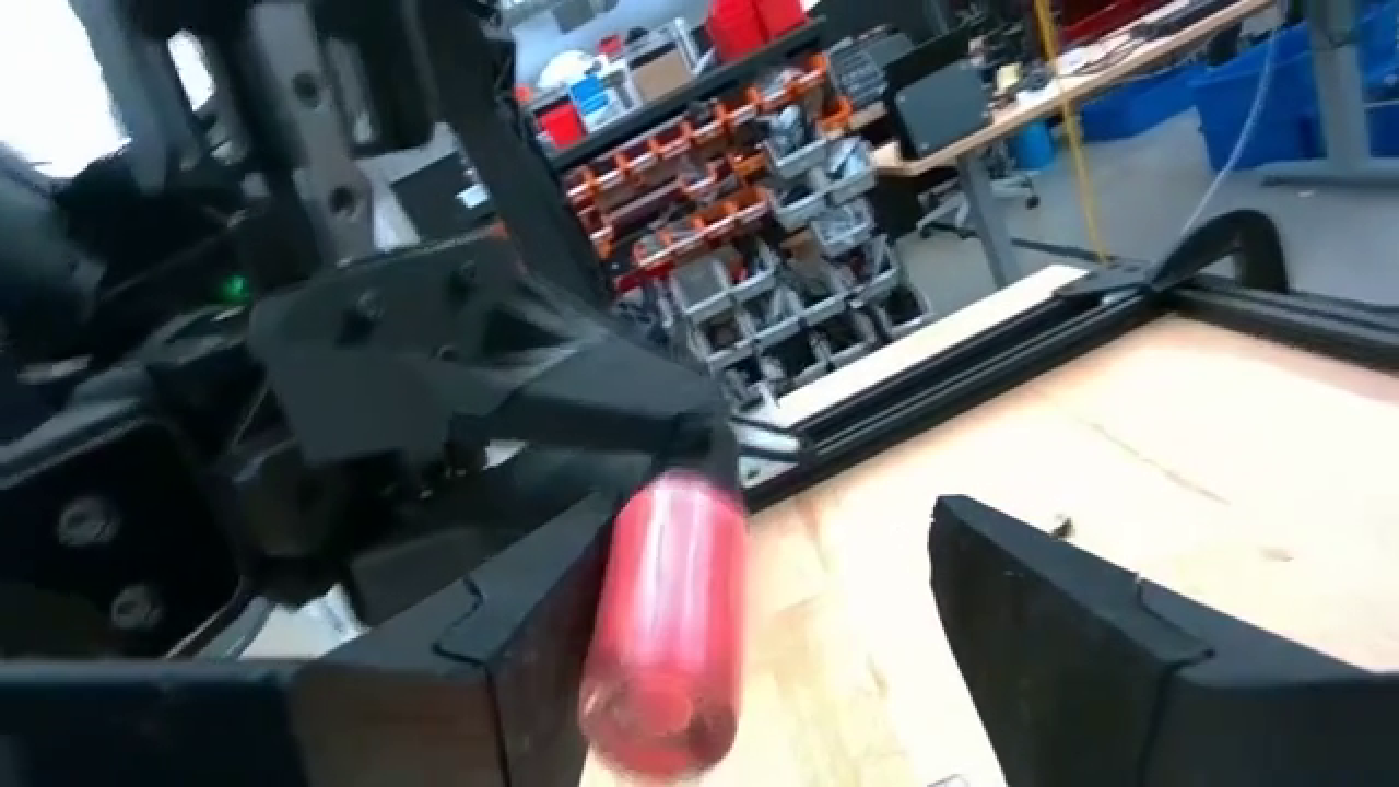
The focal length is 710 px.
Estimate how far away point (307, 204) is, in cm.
13.2
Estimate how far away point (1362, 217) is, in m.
2.103
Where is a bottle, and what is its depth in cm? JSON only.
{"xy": [663, 670], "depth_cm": 7.4}
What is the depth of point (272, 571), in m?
0.143
